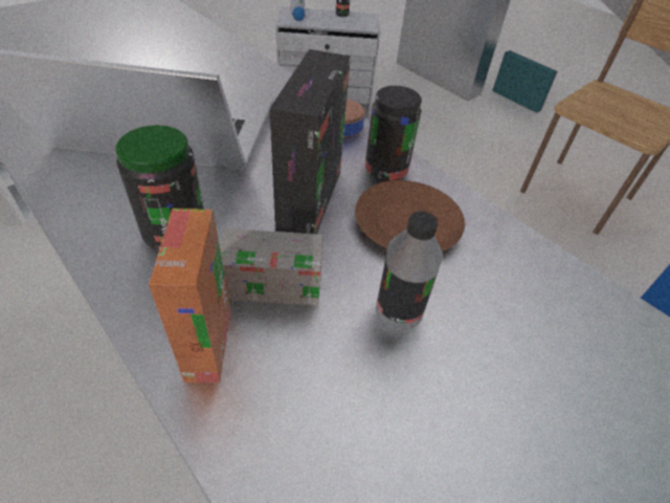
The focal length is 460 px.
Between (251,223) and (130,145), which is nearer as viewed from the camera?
(130,145)

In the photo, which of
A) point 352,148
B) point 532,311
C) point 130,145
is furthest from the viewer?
point 352,148

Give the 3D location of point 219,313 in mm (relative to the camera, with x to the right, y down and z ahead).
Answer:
(-121, 65, 486)

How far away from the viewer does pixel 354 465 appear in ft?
1.474

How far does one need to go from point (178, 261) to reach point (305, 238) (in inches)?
7.74

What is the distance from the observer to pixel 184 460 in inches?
17.48

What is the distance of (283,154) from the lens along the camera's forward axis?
0.562 metres

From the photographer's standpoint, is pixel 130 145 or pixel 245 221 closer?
pixel 130 145

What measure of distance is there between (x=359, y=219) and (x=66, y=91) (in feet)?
1.419

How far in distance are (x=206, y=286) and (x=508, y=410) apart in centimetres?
34.2

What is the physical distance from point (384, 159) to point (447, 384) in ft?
1.190

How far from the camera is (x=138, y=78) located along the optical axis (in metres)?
0.576

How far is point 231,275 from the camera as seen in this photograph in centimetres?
54.0

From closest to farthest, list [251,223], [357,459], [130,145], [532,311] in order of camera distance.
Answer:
[357,459] < [130,145] < [532,311] < [251,223]

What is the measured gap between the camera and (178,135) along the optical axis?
56.0cm

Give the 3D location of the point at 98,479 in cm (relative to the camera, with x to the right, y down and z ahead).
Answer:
(-65.4, 63.1, 128.5)

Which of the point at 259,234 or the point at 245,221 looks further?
the point at 245,221

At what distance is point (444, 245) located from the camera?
0.645m

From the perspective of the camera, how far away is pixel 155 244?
61.1 centimetres

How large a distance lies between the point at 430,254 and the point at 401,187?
0.271 metres

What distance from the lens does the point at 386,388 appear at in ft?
1.665

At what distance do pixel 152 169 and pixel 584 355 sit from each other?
55.0cm

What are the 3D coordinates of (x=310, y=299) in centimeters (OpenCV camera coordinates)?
(-3.0, 5.8, 56.8)
